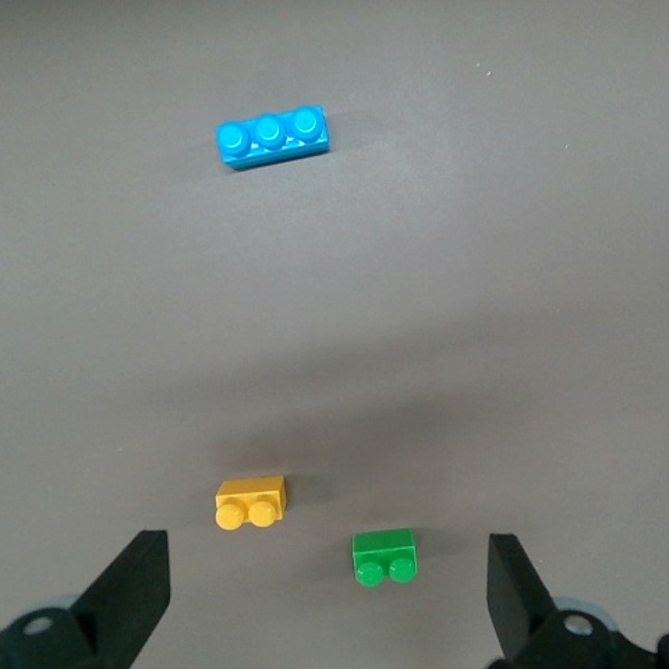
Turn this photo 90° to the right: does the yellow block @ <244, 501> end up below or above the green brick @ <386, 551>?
Above.

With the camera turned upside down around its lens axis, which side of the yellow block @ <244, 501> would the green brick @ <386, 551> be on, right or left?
Left.

